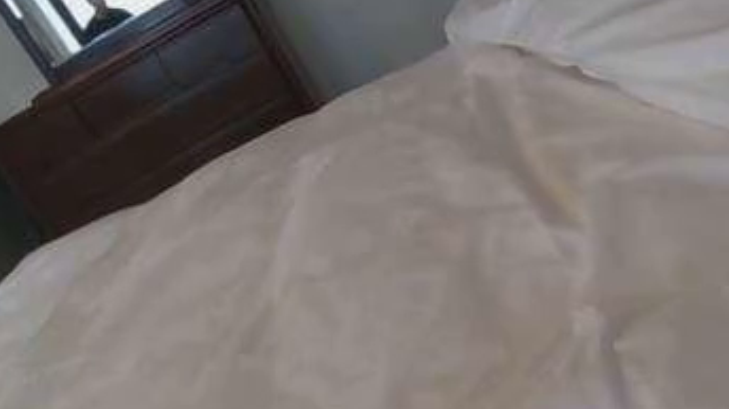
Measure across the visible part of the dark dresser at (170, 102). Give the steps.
Actual span ≈ 114.1 cm
Endpoints: (14, 191), (278, 42)
Span in the image = √((278 − 14)² + (191 − 42)²) = 303 px
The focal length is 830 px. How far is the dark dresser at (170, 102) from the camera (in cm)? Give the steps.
Distance = focal length × actual span / span in the image = 830 × 114.1 / 303 = 312.6 cm
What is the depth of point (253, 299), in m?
0.826
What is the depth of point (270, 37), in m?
2.999
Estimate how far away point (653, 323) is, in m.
0.466
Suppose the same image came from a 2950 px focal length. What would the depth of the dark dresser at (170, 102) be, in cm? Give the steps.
Distance = focal length × actual span / span in the image = 2950 × 114.1 / 303 = 1110.9 cm
